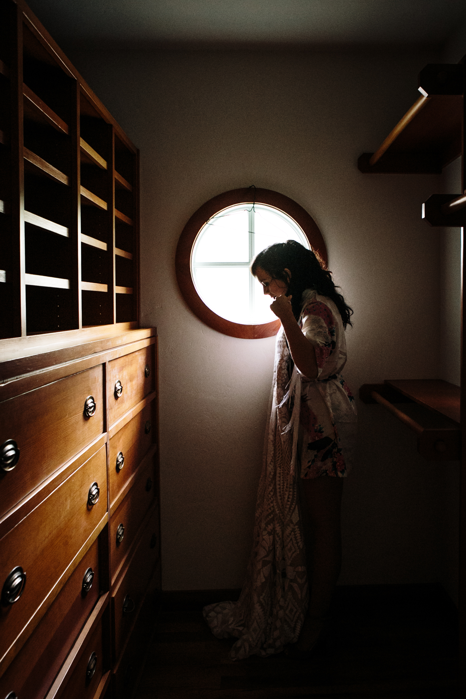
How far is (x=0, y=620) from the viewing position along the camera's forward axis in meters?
0.75

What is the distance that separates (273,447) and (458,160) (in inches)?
58.0

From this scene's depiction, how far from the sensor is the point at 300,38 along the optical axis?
193cm

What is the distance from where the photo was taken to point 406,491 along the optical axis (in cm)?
213

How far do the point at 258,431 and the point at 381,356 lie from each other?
2.28 feet

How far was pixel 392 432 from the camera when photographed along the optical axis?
2125 mm

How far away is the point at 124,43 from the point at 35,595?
7.09ft

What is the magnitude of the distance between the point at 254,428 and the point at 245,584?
0.70m

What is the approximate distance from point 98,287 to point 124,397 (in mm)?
401

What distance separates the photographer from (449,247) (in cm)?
200

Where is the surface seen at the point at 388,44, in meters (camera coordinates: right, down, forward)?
(0.70, -1.38, 1.97)

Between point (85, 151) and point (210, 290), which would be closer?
point (85, 151)

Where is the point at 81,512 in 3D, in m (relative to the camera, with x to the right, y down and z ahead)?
(-0.39, 0.42, 1.12)

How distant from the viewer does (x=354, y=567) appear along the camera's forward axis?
2.14 m

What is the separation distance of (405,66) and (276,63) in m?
0.60

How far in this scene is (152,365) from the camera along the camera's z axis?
79.8 inches

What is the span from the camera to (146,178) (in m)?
2.04

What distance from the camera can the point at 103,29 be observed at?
73.5 inches

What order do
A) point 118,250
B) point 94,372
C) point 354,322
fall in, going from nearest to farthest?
point 94,372 → point 118,250 → point 354,322

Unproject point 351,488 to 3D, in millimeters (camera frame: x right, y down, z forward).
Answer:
(580, 677, 2131)

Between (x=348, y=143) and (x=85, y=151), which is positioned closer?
(x=85, y=151)

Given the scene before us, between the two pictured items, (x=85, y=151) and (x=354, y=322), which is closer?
(x=85, y=151)

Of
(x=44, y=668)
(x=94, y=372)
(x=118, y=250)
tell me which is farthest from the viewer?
(x=118, y=250)
